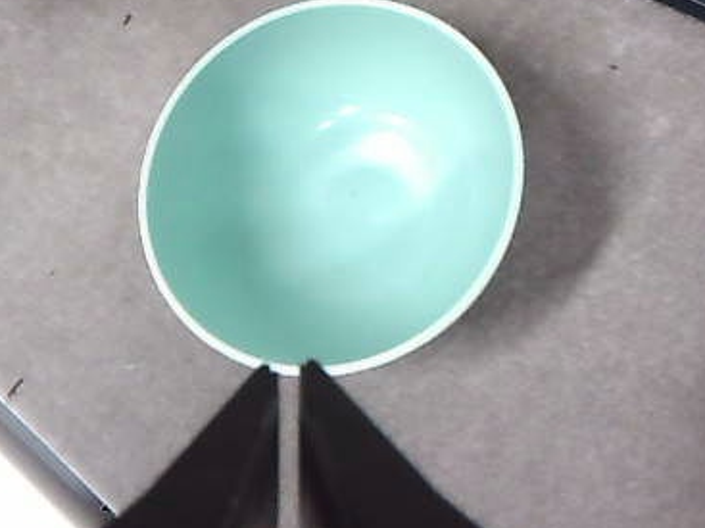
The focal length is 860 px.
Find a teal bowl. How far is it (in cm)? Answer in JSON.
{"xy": [335, 168], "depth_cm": 31.4}
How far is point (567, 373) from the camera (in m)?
0.273
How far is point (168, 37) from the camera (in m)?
0.364
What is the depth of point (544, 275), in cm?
28.5
